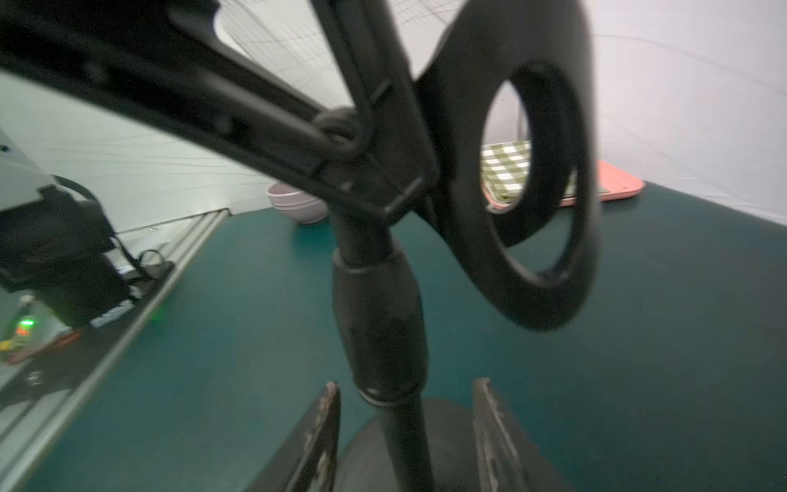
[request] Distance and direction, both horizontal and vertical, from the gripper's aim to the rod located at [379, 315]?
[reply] Go 6 millimetres left and 42 millimetres up.
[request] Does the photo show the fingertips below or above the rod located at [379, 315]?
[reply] The fingertips appear below the rod located at [379, 315] in the photo.
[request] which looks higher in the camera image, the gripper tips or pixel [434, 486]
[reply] The gripper tips are higher in the camera image.
